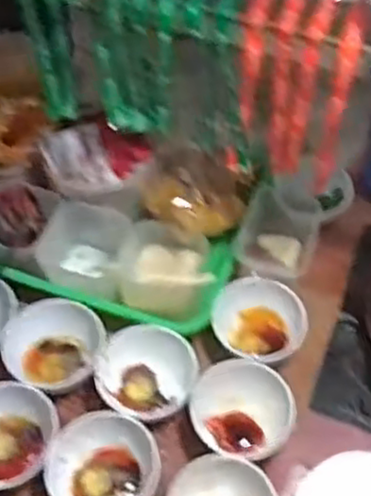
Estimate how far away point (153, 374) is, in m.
0.65
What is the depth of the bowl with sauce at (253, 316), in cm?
71.4
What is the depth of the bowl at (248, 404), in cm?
64.8
